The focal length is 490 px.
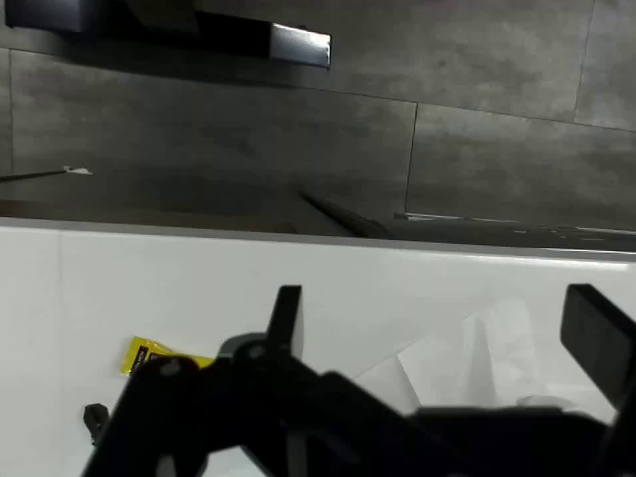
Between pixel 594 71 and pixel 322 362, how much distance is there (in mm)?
1396

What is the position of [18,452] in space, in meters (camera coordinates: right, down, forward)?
(-0.214, 0.153, 0.359)

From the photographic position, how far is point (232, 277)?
0.359m

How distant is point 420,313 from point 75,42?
3.805 ft

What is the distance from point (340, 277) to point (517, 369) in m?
0.180

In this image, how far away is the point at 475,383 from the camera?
40.8 centimetres

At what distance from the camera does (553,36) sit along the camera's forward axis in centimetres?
133.9

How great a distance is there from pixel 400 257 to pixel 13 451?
31.3 centimetres

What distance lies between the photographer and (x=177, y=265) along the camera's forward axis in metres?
0.352

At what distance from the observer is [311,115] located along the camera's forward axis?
129.0 centimetres

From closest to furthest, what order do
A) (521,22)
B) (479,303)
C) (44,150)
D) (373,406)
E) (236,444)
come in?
(373,406) < (236,444) < (479,303) < (44,150) < (521,22)

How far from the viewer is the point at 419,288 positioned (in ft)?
1.255

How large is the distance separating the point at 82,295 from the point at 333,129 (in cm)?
103.4

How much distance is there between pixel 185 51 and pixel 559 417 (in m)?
1.289

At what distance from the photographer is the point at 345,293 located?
375 mm

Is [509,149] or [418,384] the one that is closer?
[418,384]

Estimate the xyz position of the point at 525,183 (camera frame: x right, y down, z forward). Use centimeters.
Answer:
(60.9, -16.1, 140.2)

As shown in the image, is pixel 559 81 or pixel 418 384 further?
pixel 559 81

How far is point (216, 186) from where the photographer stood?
1288 mm

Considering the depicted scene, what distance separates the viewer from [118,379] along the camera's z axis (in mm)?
362

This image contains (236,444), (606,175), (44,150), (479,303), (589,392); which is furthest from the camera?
(606,175)

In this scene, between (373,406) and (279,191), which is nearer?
(373,406)

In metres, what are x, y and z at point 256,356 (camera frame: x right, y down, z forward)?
(-0.014, 0.028, 0.114)
